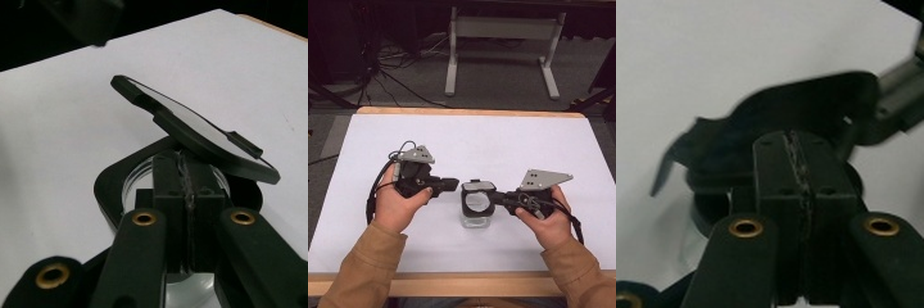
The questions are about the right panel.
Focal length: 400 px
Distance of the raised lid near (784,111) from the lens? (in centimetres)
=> 17.3 cm.
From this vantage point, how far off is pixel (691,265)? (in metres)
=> 0.239 m.
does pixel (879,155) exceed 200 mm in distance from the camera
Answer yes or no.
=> Yes.
